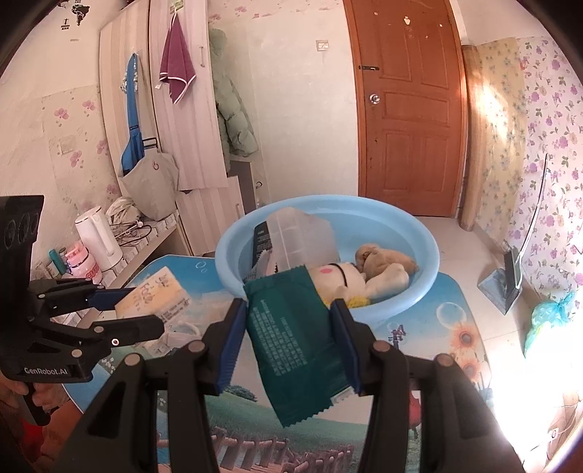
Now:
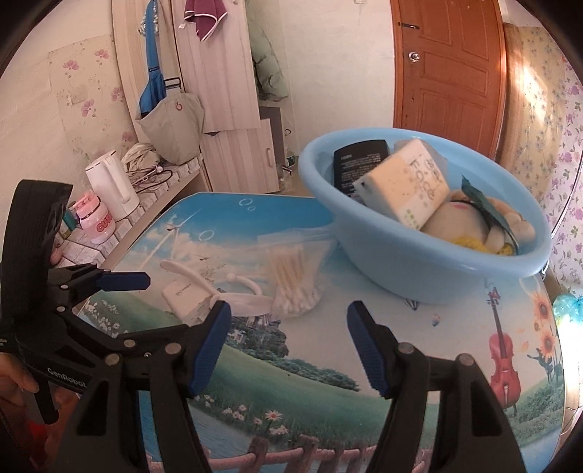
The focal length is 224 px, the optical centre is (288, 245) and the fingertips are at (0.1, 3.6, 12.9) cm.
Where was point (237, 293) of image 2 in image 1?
[182, 333]
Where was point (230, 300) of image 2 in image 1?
[175, 337]
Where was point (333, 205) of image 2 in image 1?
[226, 285]
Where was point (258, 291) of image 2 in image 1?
[197, 333]
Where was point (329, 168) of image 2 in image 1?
[249, 242]
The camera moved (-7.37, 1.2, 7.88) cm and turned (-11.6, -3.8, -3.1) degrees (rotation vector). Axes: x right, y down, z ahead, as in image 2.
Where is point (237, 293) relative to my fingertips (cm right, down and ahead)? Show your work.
Same point in image 1: (182, 333)
Lens distortion: too large to triangulate
Estimated depth ≈ 20.0 cm
Right of the camera ≈ -4.7 cm
Down from the camera ≈ 4.4 cm
Offset = (right, down, depth) − fingertips = (-4.7, 4.4, 20.0) − (0.1, 3.6, 12.9) = (-4.8, 0.8, 7.1) cm
Would closing now pinch that exact spot? no
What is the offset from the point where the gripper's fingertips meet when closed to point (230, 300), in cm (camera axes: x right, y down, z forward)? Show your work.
Same point in image 1: (175, 337)
Lens distortion: too large to triangulate
Estimated depth ≈ 15.7 cm
Right of the camera ≈ -4.2 cm
Down from the camera ≈ 4.0 cm
Offset = (right, down, depth) − fingertips = (-4.2, 4.0, 15.7) − (0.1, 3.6, 12.9) = (-4.3, 0.4, 2.8) cm
Would closing now pinch that exact spot? no
